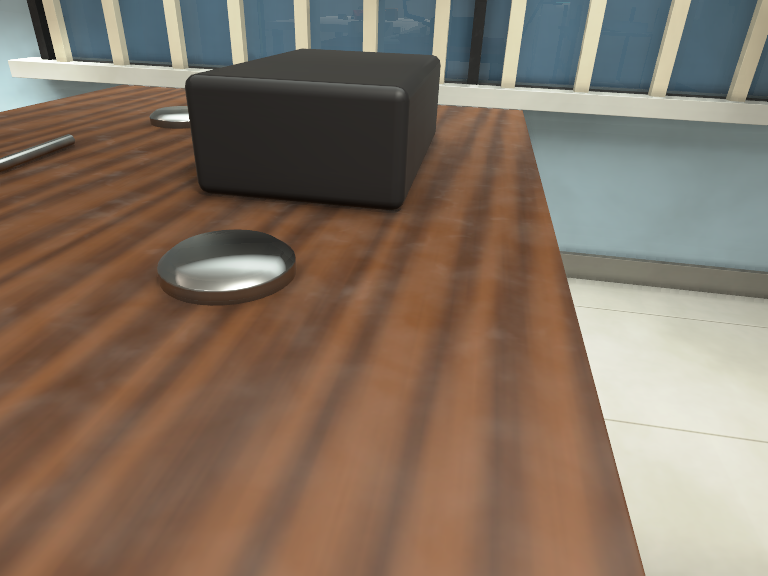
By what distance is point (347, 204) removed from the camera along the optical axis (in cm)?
58.4

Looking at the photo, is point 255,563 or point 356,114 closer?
point 255,563

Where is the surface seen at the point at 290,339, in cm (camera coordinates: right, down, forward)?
(-6.3, 3.5, 36.0)

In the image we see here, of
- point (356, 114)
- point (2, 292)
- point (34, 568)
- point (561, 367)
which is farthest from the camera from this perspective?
point (356, 114)

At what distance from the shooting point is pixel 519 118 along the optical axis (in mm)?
1082

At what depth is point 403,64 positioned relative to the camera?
2.287 feet

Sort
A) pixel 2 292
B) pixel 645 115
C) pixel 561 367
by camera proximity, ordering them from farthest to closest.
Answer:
pixel 645 115, pixel 2 292, pixel 561 367

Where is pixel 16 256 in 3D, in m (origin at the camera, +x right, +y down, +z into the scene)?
(-0.316, -0.027, 0.458)

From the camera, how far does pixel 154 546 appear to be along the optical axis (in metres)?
0.223

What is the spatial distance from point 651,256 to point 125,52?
210.2 centimetres

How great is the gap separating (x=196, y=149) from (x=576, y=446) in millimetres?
491

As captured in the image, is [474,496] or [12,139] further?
[12,139]

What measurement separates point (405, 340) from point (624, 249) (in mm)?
1909

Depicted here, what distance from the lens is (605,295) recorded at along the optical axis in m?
1.984

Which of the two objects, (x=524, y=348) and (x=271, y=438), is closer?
(x=271, y=438)

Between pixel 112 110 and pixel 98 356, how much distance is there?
0.856 meters

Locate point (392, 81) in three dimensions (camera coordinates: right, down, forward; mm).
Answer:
(9, -213, 549)

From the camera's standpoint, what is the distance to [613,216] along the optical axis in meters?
1.984

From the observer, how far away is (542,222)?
0.569 metres

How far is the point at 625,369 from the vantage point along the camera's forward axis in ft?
5.190

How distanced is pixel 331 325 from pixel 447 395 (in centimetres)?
10.4

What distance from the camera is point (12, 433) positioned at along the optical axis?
0.908ft

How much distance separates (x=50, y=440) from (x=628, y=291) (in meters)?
2.062
